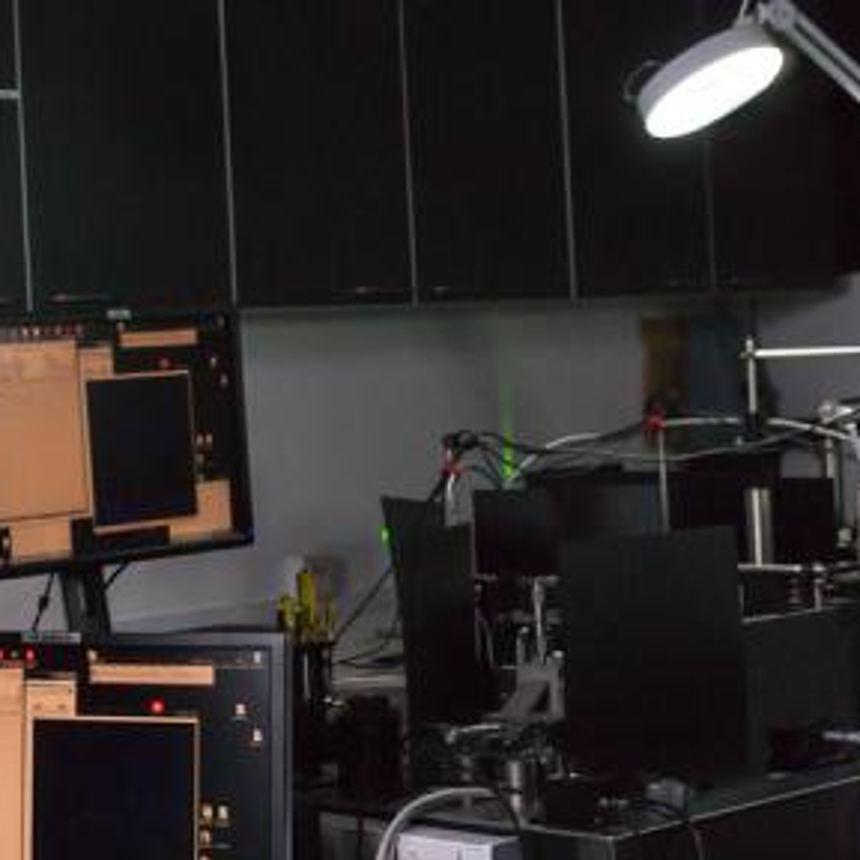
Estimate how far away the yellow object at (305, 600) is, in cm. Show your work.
Edges: (305, 557), (305, 643)
Real span ~ 10.5 cm
Apparent span = 643 - 557 = 86 px
Focal length ~ 2400 px
Depth = focal length * real span / apparent span = 2400 * 10.5 / 86 = 293.0 cm
